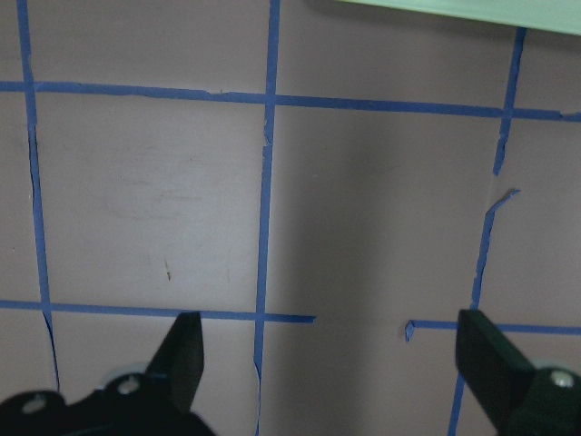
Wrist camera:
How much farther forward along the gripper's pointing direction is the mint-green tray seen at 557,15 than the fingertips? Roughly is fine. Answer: The forward distance from the fingertips along the tool axis to the mint-green tray seen at 557,15 is 0.28 meters.
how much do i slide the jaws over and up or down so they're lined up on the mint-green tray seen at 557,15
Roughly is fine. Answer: In the wrist camera view, aligning the jaws with the mint-green tray seen at 557,15 takes a move of 0.23 meters to the right and 0.17 meters up.
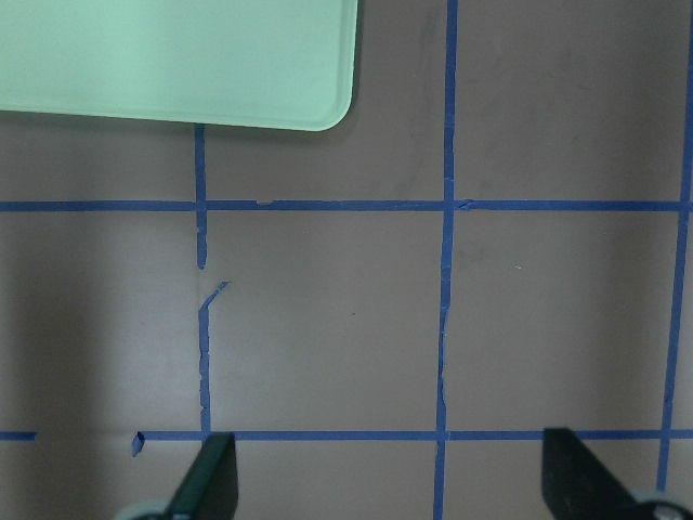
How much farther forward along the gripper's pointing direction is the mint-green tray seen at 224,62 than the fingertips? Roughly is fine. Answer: The forward distance from the fingertips along the tool axis to the mint-green tray seen at 224,62 is 0.33 meters.
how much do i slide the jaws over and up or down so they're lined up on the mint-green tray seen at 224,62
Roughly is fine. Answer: In the wrist camera view, aligning the jaws with the mint-green tray seen at 224,62 takes a move of 0.13 meters to the left and 0.21 meters up.
